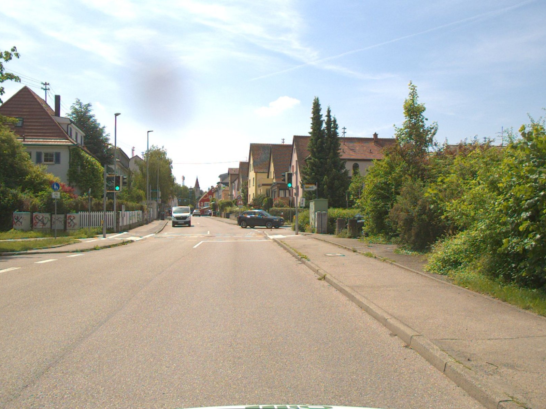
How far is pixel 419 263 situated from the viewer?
13.2 meters

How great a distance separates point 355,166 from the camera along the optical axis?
71.6 meters

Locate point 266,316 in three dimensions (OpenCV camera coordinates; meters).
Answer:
(-0.10, 1.51, 7.81)

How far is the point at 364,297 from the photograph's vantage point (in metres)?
8.74

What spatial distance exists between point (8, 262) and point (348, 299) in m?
11.2

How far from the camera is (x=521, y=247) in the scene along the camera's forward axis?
8.74 meters

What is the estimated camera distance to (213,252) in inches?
818

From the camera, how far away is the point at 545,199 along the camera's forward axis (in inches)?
320

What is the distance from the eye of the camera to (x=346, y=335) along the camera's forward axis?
6651mm

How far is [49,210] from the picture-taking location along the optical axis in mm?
37630

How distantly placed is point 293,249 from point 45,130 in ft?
127

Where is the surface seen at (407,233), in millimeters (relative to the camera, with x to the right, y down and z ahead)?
(4062, 826, 16726)

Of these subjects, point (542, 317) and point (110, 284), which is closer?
point (542, 317)

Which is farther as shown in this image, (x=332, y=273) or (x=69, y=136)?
(x=69, y=136)

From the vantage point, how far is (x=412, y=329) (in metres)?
6.41

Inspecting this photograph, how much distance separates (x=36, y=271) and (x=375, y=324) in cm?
968

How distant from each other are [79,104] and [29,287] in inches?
2359

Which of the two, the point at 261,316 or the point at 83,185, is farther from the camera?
the point at 83,185

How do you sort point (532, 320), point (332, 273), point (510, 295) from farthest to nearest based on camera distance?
point (332, 273)
point (510, 295)
point (532, 320)

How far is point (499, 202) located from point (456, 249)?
2.77 meters

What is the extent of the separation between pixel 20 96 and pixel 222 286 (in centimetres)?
4870

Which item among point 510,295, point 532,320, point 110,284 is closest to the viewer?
point 532,320

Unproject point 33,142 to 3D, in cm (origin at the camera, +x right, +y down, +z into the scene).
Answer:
(-2183, -541, 4960)
